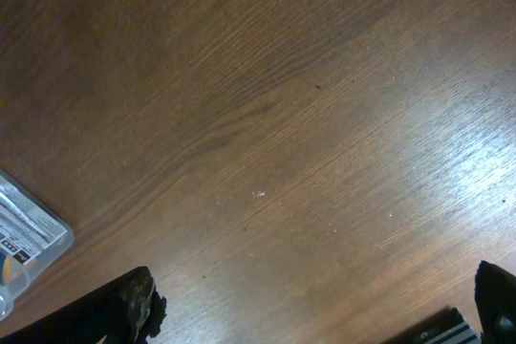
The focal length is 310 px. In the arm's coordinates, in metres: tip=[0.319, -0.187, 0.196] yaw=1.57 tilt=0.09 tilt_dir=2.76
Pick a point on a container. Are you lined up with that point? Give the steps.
Container: pixel (36, 237)
Spot straight below the gripper: (296, 134)
Offset right in the picture ~ -0.236 m
Offset up in the picture ~ -0.086 m
Picture right, in the arm's axes = (cos(yaw), sin(yaw)) = (cos(1.57), sin(1.57)) = (0.001, 1.000)
Picture up, in the arm's axes = (-sin(yaw), cos(yaw)) = (-1.000, 0.001)
Move = offset right * picture right + offset up * picture up = -0.236 * (0.001, 1.000) + (-0.086) * (-1.000, 0.001) = (0.086, -0.236) m
Target = tip + move = (0.319, -0.187) + (0.086, -0.236) = (0.405, -0.423) m
Distance to move = sqrt(0.086**2 + (-0.236)**2) = 0.251 m
Lined up (within 0.02 m)? 0.251 >= 0.02, so no
